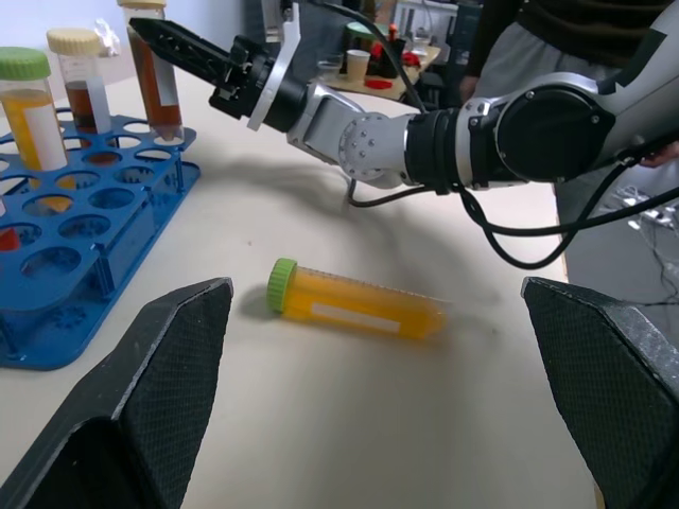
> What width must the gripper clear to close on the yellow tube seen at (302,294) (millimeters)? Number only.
29
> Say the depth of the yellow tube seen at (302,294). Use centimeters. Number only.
25.8
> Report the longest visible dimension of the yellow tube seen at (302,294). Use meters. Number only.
0.109
